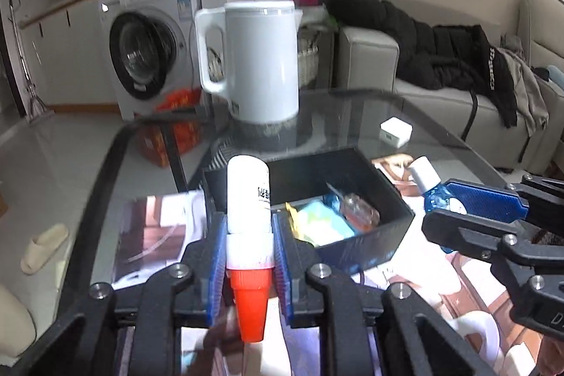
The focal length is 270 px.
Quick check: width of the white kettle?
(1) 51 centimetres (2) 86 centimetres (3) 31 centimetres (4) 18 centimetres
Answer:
(4) 18 centimetres
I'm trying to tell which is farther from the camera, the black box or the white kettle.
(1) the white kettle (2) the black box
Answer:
(1) the white kettle
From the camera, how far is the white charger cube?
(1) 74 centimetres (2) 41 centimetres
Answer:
(2) 41 centimetres
